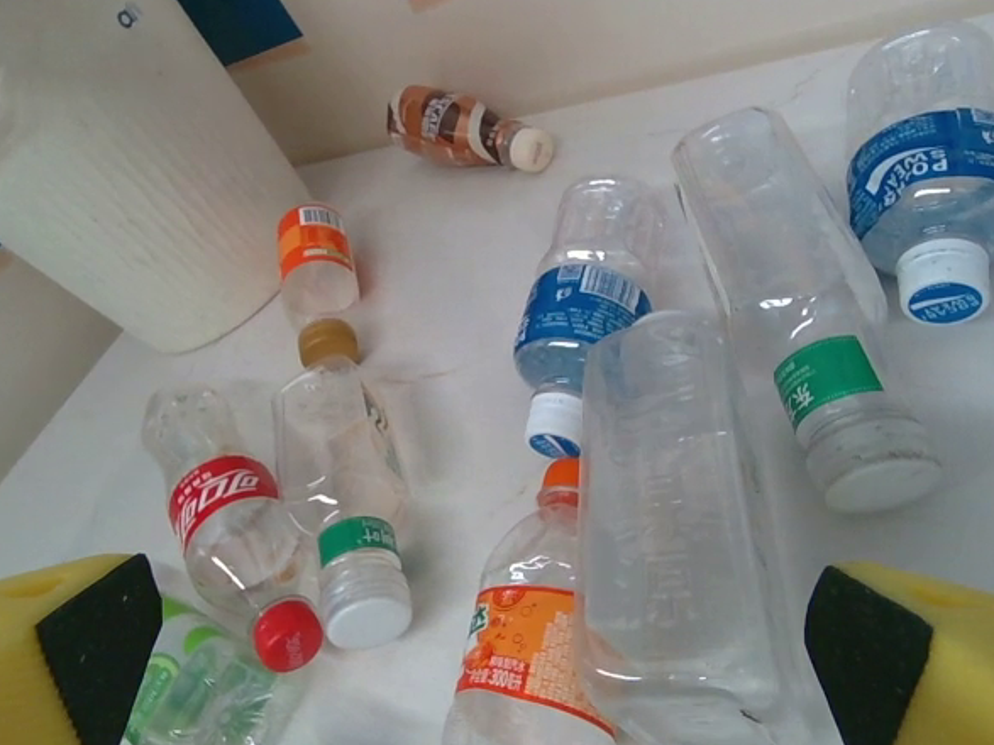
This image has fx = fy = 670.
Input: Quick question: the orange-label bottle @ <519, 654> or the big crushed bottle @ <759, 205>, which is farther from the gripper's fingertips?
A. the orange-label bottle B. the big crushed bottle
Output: B
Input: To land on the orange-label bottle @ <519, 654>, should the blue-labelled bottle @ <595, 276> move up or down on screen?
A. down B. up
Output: A
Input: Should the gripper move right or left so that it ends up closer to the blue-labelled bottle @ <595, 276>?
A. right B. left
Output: A
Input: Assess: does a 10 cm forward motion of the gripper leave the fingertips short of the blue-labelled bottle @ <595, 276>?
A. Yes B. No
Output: A
